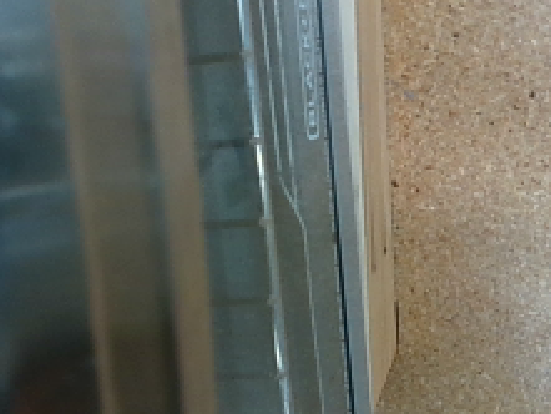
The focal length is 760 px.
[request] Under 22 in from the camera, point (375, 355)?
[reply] Yes.
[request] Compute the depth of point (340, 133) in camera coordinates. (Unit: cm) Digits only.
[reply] 22
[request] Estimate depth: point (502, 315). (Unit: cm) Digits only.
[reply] 29
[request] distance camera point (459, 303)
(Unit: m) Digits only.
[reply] 0.29
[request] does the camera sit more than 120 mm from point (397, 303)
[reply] Yes.
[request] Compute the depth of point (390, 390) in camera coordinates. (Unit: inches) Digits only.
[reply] 12
